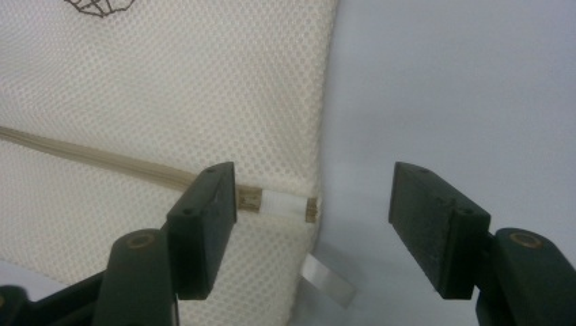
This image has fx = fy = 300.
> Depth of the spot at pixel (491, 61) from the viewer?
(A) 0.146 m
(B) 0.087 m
(A) 0.146 m
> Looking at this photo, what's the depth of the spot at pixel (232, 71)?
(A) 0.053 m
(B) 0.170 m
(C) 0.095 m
(B) 0.170 m
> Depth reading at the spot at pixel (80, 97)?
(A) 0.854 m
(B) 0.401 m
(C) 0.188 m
(C) 0.188 m
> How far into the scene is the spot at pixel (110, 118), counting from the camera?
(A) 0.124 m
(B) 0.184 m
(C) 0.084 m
(B) 0.184 m
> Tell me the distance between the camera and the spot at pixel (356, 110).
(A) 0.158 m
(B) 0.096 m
(A) 0.158 m
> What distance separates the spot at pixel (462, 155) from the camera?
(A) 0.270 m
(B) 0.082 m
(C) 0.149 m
(C) 0.149 m
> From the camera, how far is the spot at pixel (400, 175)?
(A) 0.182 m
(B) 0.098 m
(B) 0.098 m
